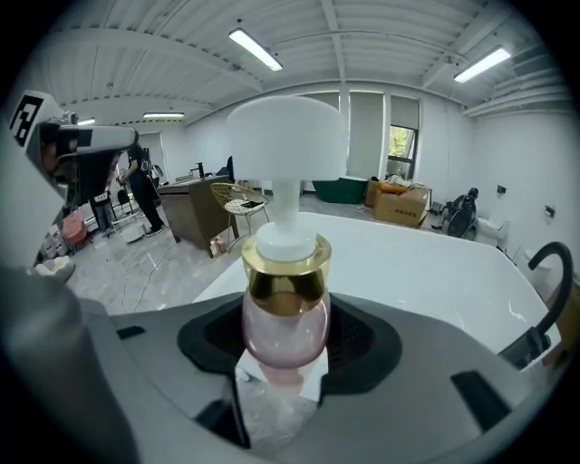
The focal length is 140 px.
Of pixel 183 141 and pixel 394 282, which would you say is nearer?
pixel 394 282

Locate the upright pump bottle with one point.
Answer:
(285, 317)

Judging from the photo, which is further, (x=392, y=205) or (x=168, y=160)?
(x=168, y=160)

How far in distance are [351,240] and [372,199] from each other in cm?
228.0

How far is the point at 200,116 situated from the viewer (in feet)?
11.04

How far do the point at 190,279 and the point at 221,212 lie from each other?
2.330 ft

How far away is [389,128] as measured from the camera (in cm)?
207.4

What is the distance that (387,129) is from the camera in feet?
6.89

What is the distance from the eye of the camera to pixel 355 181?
2.38 metres

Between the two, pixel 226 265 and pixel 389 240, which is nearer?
pixel 389 240

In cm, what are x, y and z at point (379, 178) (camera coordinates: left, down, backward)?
(-199.9, -111.0, -263.0)

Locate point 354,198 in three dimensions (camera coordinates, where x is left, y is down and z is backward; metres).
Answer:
(-1.323, -0.606, -2.584)

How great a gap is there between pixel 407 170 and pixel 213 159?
572.4 cm

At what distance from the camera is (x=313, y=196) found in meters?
3.23

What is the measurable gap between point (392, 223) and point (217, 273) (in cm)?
245.4

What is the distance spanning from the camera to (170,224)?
135.0 centimetres

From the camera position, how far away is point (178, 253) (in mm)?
1335

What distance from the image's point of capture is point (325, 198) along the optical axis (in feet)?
9.09
